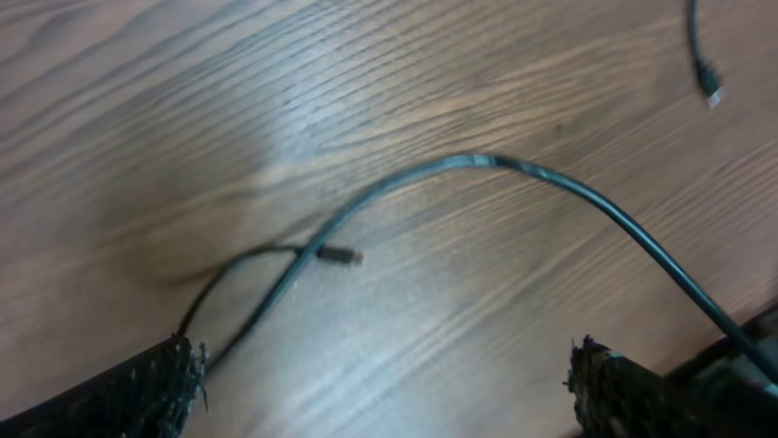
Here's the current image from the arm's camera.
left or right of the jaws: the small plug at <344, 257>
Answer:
The answer is left.
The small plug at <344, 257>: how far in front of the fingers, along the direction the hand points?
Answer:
Approx. 181 mm.
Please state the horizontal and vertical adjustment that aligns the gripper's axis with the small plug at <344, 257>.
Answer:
Move 33 mm left and 82 mm down.
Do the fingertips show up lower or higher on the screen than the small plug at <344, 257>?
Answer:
The fingertips are lower in the 2D image.
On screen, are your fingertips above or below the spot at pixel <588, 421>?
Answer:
In the image, the fingertips are above the spot at pixel <588, 421>.
